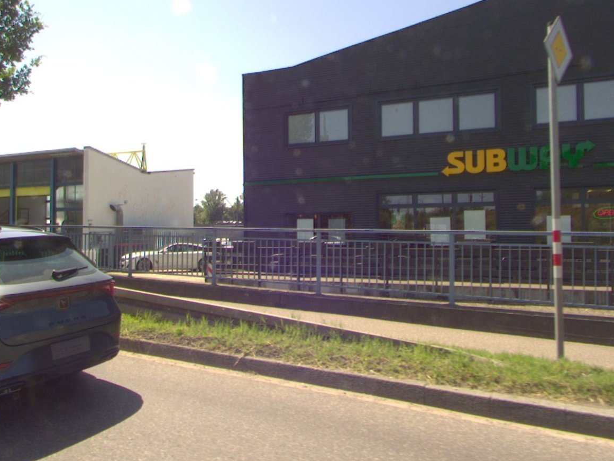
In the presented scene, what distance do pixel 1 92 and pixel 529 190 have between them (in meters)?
14.1

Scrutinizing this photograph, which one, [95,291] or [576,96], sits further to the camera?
[576,96]

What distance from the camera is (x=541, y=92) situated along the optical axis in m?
15.7

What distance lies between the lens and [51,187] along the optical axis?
27712mm

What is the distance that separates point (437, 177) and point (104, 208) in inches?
748

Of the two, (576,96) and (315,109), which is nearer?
(576,96)

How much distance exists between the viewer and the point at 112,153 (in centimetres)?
3229

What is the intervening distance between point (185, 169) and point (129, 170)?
20.3 feet

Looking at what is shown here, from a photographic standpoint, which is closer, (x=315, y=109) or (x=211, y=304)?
(x=211, y=304)

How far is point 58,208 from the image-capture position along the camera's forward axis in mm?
27576

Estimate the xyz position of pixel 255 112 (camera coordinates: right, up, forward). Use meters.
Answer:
(-1.89, 4.13, 18.69)

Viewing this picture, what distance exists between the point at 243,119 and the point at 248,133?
1.91ft

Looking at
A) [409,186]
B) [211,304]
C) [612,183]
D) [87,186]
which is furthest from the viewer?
[87,186]

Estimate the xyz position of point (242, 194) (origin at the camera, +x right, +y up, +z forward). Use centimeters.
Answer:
(-238, 126, 1889)

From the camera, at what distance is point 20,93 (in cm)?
1086

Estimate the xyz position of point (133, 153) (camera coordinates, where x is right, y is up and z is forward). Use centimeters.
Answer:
(-1099, 467, 3176)

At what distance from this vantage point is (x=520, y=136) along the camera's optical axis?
51.7 feet

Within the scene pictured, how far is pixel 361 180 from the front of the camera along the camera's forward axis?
684 inches

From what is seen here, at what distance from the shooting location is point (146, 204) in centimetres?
3152

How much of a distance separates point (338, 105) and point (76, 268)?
14.5 metres

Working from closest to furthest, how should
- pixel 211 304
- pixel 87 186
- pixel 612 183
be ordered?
pixel 211 304 < pixel 612 183 < pixel 87 186

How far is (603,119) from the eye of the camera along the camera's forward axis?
15171 mm

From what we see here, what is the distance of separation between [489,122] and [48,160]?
23.2m
